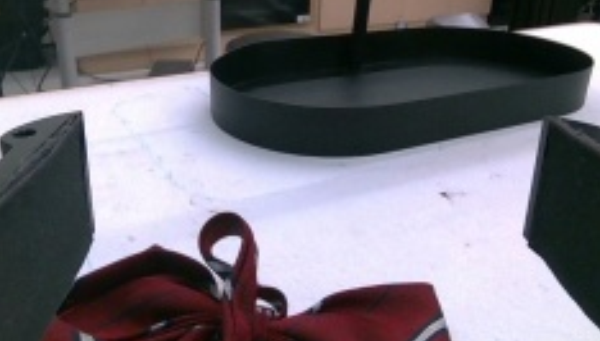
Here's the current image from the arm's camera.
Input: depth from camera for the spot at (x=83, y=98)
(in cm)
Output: 38cm
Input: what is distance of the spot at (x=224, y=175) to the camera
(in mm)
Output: 287mm
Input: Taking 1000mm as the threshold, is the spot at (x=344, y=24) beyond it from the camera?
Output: yep
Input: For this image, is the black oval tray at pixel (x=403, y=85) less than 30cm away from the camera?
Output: nope
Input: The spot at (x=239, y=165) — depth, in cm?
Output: 30cm
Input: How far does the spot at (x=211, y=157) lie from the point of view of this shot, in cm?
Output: 30cm
